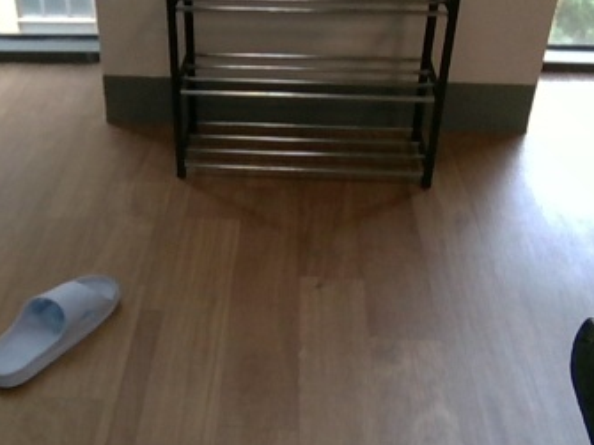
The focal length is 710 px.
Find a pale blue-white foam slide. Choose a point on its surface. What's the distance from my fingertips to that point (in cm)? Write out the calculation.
Where the fingertips would meet: pixel (277, 337), depth ≈ 10.0 cm
Pale blue-white foam slide: pixel (54, 321), depth ≈ 96.5 cm
Forward = object depth - fingertip depth = 96.5 - 10.0 = 86.5 cm
Right of the fingertips ≈ -23.7 cm
Down from the fingertips ≈ 17.4 cm
Straight-line distance = √(forward² + right² + down²) = √(86.5² + (-23.7)² + 17.4²) = 91.4 cm
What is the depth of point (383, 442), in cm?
83.9
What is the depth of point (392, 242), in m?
1.156
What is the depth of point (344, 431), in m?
0.850
